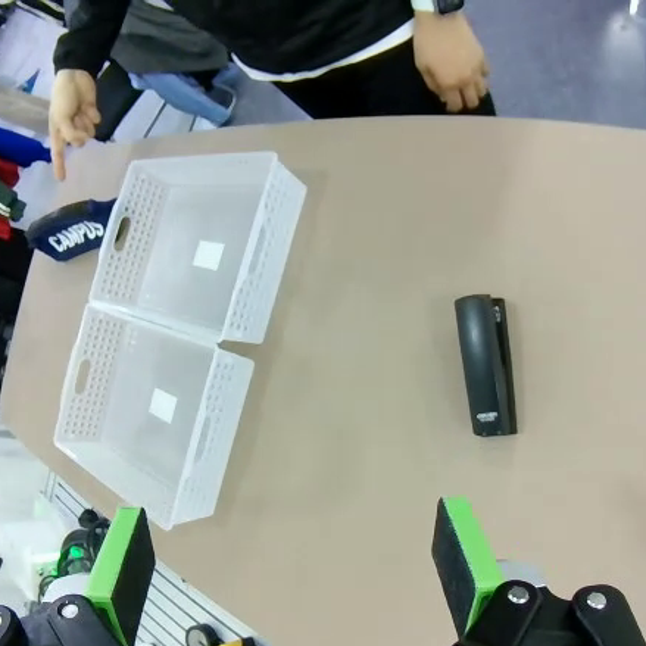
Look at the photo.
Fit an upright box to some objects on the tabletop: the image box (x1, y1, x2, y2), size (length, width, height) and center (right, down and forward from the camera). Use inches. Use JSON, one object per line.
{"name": "black stapler", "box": [455, 294, 517, 437], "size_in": [4.3, 1.3, 2.2], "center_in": [5.5, 1.4, 16.9]}

